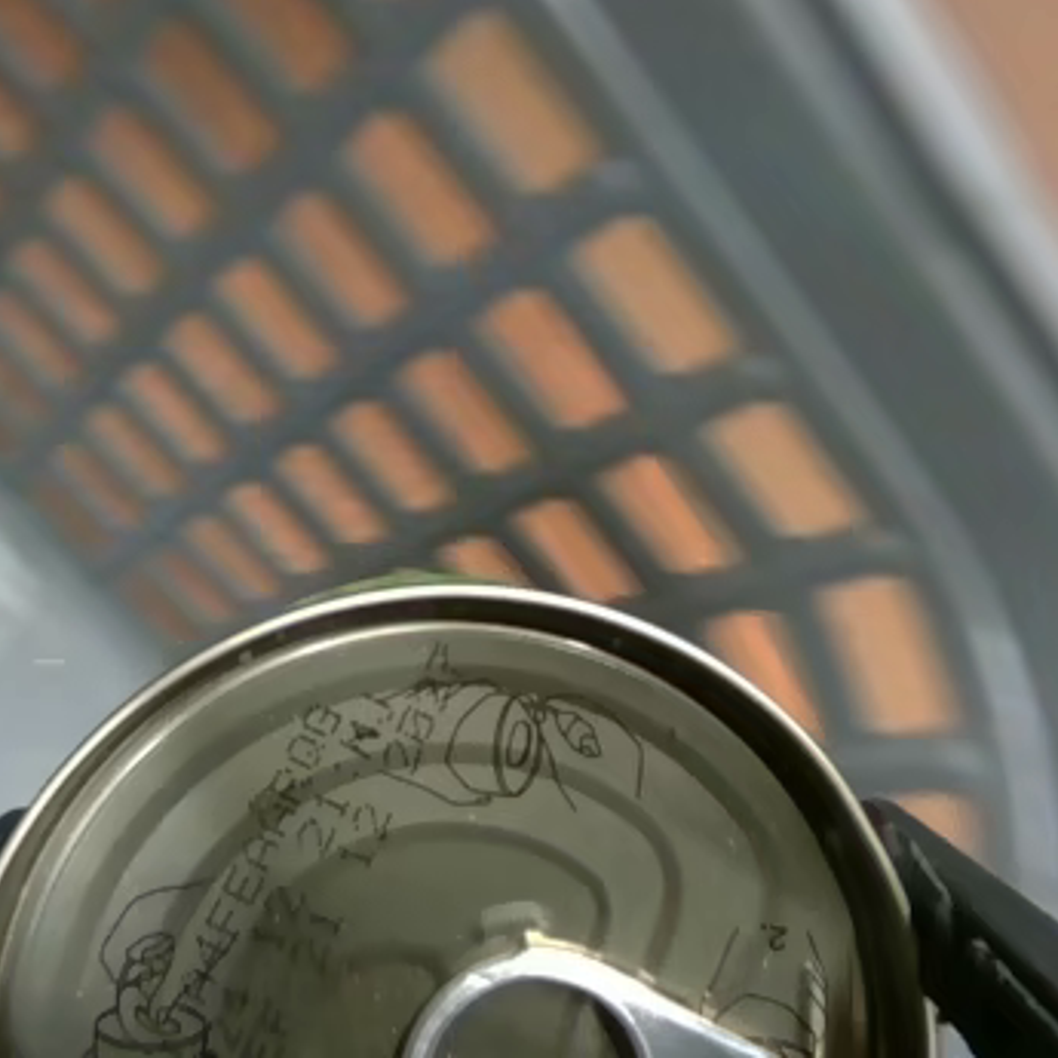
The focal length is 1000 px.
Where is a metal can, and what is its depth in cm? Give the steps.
Position in the image: (452, 771)
Edges: (26, 820), (863, 820)
Size in the image = 863 − 26 = 837 px
True size ≈ 6.9 cm
Depth = focal length × true size / size in the image = 1000 × 6.9 / 837 = 8.2 cm
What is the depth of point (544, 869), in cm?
8.2
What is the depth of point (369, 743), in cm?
8.2
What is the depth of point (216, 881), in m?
0.080
